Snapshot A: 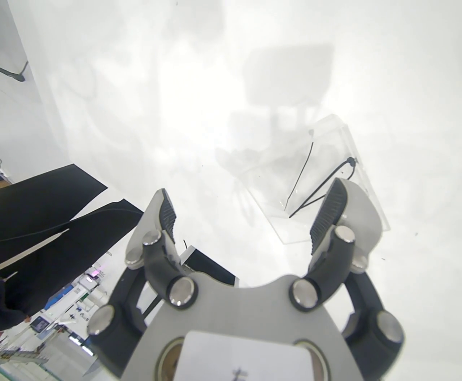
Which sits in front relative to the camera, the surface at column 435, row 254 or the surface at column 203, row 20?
the surface at column 203, row 20
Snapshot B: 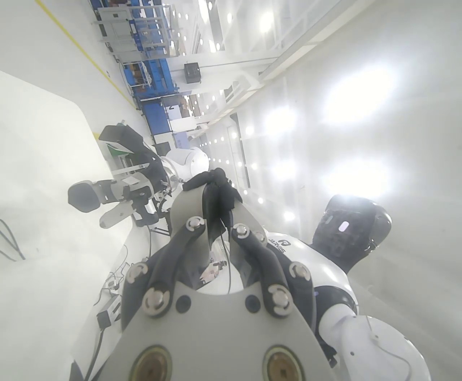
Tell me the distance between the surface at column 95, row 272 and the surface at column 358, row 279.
173.2in
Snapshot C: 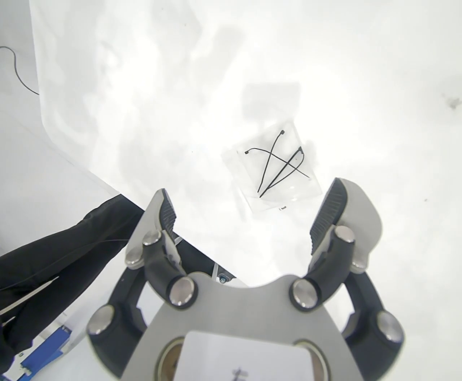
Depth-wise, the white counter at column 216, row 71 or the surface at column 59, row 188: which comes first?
the white counter at column 216, row 71
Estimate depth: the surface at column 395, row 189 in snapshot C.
7.8in
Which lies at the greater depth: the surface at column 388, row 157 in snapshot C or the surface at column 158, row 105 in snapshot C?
the surface at column 158, row 105 in snapshot C
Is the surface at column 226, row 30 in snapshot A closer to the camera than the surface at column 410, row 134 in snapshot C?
yes
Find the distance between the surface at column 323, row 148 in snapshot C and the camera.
8.0in
